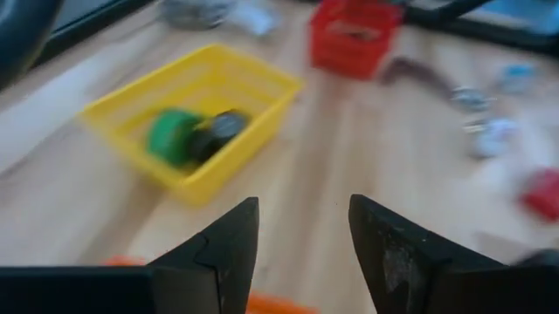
From the end effector fingertips to the red block at (540, 199) it is 28cm.
Measured left/right from the fingertips, the yellow bin at (216, 81) sits 8cm to the left.
Measured along the approach axis, the fingertips are short of the yellow bin at (216, 81) by 22cm.
